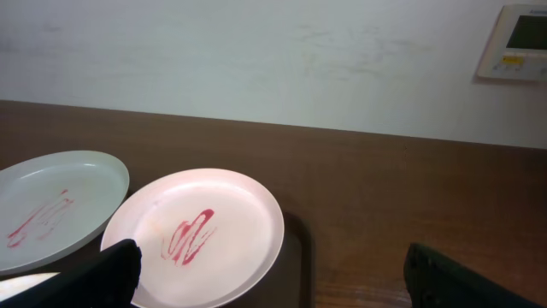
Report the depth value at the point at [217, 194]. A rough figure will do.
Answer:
14 inches.
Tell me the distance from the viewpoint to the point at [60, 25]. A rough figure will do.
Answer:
23 inches.
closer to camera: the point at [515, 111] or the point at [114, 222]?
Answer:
The point at [114, 222].
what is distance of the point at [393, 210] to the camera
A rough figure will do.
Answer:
15 inches.
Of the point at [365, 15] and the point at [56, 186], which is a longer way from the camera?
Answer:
The point at [365, 15].
